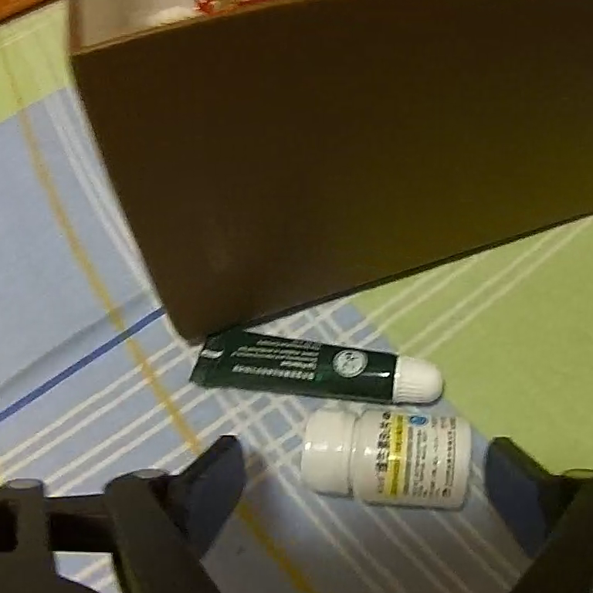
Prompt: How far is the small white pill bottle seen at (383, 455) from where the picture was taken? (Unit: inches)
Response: It's about 6.0 inches away.

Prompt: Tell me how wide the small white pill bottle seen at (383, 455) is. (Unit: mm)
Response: Something like 27 millimetres.

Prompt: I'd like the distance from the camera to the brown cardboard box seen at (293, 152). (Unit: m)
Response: The depth is 0.143 metres.

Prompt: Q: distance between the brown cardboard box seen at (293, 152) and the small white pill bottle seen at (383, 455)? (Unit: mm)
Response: Roughly 83 millimetres.

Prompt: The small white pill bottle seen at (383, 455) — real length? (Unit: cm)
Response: Probably 4.6 centimetres.

